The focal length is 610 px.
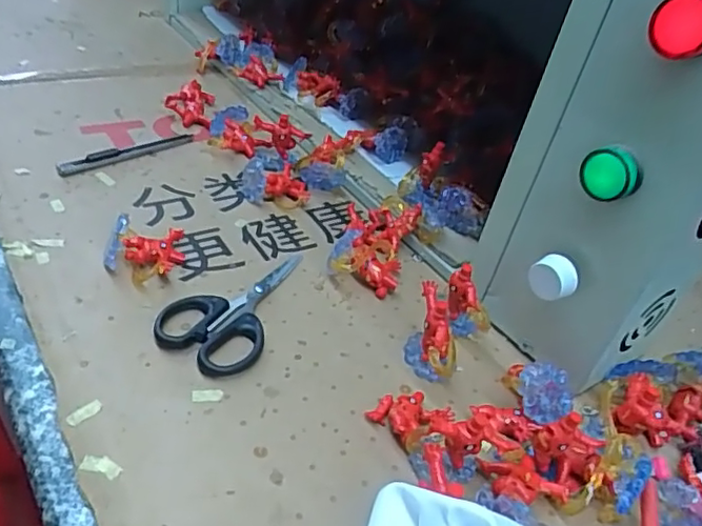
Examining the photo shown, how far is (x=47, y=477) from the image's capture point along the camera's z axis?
0.974 feet

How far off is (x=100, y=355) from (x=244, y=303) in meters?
0.095

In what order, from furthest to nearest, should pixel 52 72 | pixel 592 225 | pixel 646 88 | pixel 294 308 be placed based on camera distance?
pixel 52 72, pixel 294 308, pixel 592 225, pixel 646 88

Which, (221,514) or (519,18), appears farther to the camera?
(519,18)

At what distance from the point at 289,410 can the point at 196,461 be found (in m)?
0.059

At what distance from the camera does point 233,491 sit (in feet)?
0.983

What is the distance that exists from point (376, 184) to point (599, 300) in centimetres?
21.8

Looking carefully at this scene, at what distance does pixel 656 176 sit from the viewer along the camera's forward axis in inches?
13.03

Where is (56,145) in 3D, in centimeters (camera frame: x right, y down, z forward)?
(-25.9, -10.3, 52.8)

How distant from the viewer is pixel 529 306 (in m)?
0.414

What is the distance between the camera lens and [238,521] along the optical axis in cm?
28.9

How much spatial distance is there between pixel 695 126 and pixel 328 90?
0.371 meters

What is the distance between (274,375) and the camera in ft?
1.193

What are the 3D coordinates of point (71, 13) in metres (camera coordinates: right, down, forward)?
(-0.362, -0.323, 0.778)

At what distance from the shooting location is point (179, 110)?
0.594 metres

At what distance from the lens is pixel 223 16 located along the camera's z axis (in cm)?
79.6

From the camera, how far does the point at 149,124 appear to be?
22.49 inches

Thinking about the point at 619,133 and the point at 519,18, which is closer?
the point at 619,133

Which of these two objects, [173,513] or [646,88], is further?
[646,88]

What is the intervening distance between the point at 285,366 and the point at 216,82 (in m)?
0.426

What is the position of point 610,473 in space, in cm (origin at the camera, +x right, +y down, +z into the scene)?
(13.6, 11.1, 32.9)

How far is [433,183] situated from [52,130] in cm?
34.7

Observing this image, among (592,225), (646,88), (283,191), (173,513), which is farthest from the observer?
(283,191)
